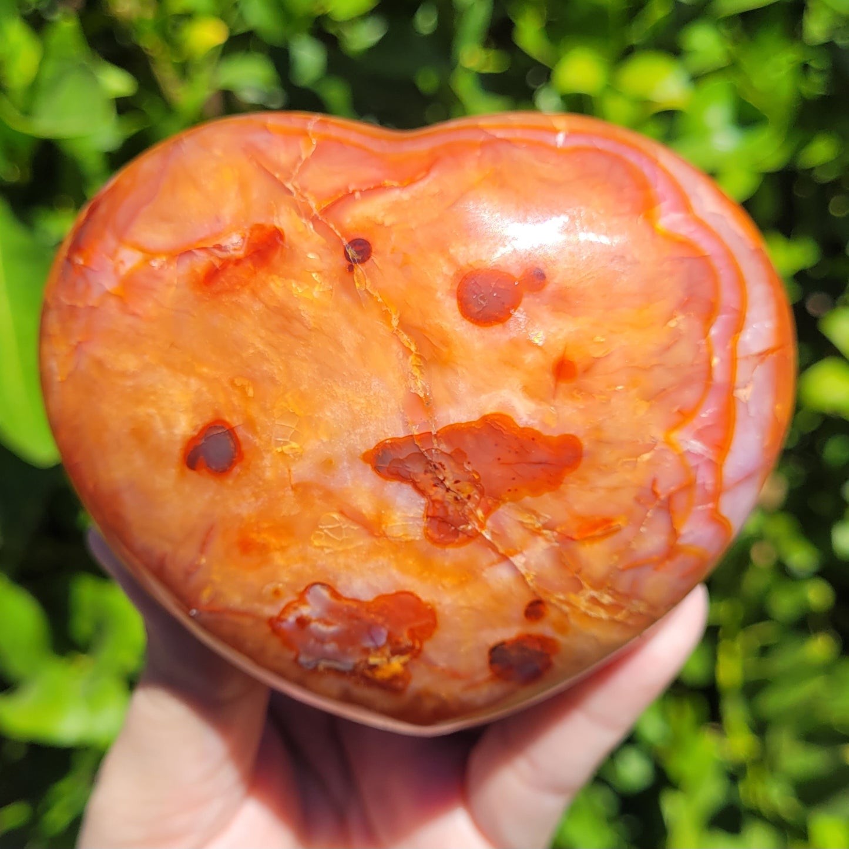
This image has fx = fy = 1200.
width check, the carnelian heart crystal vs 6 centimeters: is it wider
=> yes
